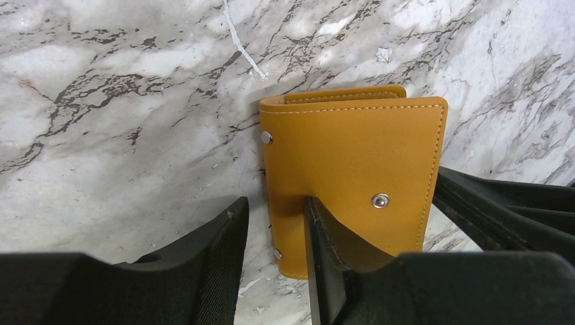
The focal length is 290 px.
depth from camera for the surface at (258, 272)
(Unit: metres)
0.178 metres

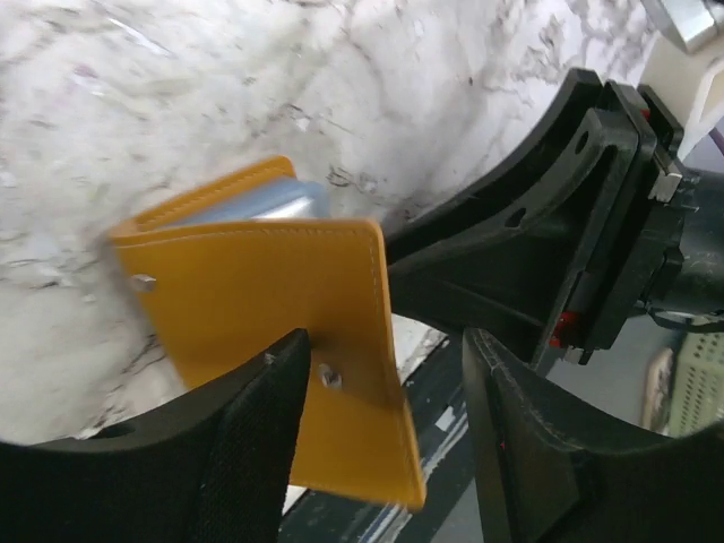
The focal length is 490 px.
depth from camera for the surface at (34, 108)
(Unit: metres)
0.143 metres

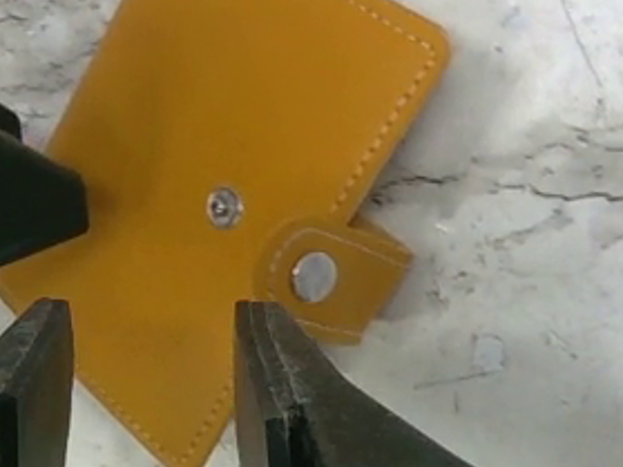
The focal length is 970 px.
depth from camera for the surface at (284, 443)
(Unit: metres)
0.093 metres

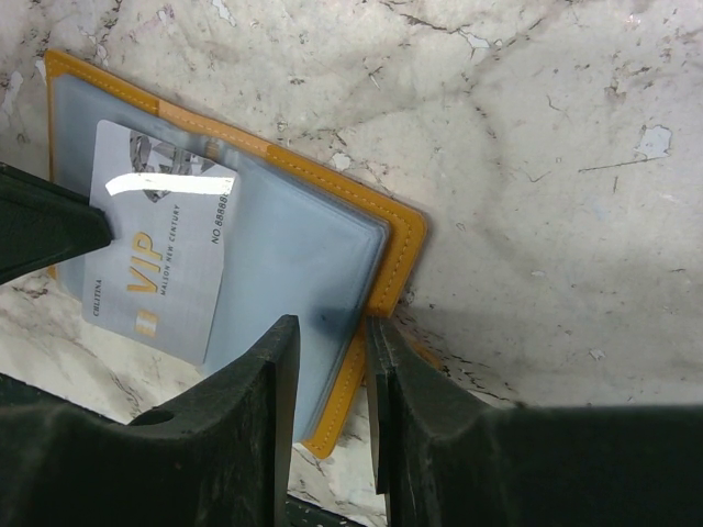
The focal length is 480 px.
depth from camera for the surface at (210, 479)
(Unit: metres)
0.054 metres

